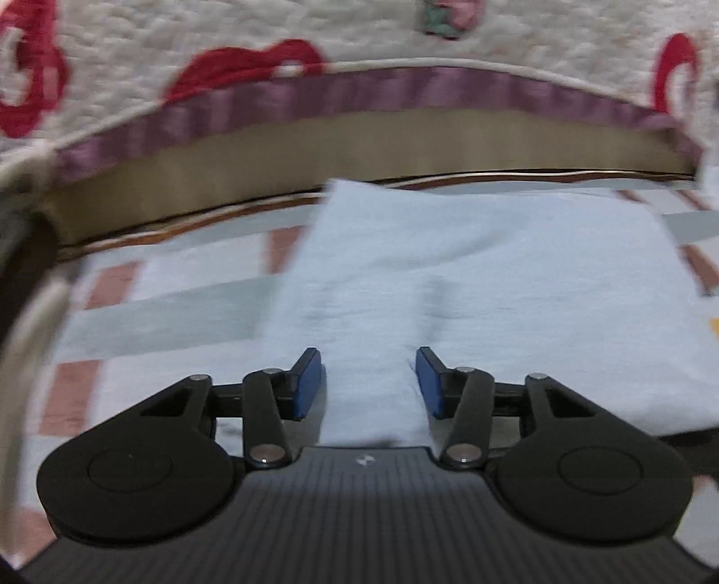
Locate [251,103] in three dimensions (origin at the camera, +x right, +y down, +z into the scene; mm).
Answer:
(-108, -166, 276)

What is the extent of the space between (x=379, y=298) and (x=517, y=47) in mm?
314

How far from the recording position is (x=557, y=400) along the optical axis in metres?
0.078

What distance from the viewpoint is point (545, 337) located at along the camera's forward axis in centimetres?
17.5

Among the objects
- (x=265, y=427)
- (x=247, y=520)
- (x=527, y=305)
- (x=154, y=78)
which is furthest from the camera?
(x=154, y=78)

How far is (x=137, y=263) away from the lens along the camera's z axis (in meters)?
0.287

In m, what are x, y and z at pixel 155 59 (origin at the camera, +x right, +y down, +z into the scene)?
(-0.207, -0.216, 0.228)

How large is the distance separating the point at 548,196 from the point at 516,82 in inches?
5.58

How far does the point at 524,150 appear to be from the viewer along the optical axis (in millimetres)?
362

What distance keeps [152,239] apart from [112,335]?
0.456ft

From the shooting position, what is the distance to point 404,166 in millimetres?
365

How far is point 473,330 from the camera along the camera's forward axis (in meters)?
0.183

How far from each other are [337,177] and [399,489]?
0.348 meters

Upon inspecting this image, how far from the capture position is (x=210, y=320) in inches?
8.96

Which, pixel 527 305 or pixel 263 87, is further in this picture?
pixel 263 87

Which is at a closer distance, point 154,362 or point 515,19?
point 154,362

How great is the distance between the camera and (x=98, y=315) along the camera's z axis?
0.766 feet

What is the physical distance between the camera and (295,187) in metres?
0.361

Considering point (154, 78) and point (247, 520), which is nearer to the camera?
point (247, 520)

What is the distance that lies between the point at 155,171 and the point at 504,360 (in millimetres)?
381

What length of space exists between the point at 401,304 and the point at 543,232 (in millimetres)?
142

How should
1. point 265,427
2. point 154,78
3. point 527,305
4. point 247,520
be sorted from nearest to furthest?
1. point 247,520
2. point 265,427
3. point 527,305
4. point 154,78

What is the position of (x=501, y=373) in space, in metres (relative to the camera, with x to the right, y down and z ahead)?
(0.071, 0.050, 0.159)
